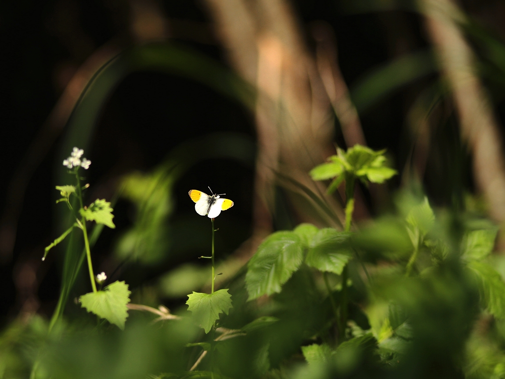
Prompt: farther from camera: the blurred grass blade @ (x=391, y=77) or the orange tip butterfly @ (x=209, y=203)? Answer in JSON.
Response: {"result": "blurred grass blade"}

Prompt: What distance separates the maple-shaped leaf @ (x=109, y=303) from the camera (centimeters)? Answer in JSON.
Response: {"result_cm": 35.1}

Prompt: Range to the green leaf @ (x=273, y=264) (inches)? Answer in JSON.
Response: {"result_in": 13.9}

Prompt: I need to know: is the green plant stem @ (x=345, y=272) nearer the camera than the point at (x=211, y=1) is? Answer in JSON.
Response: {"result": true}

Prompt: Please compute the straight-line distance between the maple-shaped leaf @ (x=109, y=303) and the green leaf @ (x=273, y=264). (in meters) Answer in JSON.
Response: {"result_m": 0.145}

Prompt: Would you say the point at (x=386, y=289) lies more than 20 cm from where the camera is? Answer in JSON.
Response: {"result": true}

